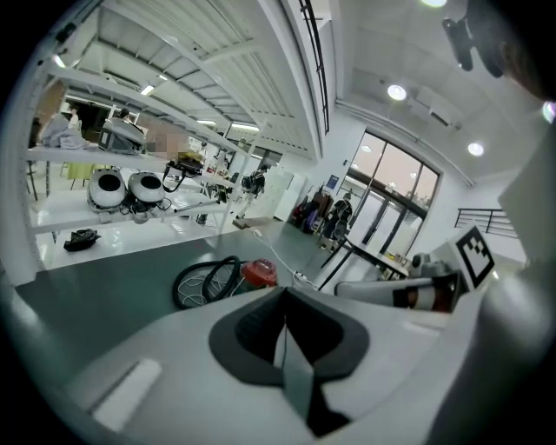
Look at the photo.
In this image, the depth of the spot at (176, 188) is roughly 91.4 centimeters.
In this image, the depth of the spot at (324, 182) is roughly 431.5 centimeters.
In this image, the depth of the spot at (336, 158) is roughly 415.0 centimeters.
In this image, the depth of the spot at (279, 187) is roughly 443.4 centimeters.
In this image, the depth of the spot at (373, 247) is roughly 418.5 centimeters.
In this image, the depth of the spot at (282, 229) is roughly 343.1 centimeters.
